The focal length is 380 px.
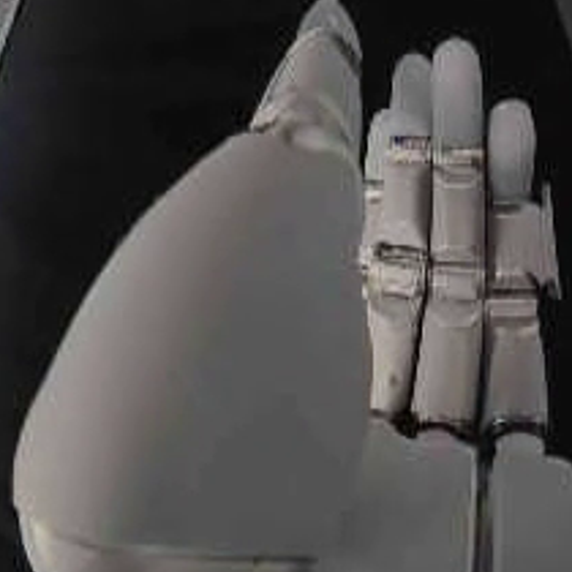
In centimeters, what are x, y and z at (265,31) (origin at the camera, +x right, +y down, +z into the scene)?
(-4.5, -43.6, 71.0)

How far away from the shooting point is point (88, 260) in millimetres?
821

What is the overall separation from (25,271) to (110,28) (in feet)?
2.07

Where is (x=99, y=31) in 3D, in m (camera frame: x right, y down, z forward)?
(-0.587, -0.606, 0.931)

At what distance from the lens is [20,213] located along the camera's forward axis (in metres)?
0.96

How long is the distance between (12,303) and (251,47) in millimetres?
899

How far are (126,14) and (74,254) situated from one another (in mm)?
578

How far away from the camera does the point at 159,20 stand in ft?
2.74

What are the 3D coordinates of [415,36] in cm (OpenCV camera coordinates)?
(24.0, -35.5, 57.8)

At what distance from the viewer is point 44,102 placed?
99.1 cm

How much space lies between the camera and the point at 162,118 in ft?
2.58

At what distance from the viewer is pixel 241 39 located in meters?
0.73

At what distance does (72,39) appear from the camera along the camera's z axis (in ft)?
3.23

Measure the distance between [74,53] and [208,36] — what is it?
553mm

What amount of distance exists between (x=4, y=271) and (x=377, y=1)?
3.928 ft

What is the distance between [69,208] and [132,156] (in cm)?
23.4

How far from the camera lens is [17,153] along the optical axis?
3.325 ft

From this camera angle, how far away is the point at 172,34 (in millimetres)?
811
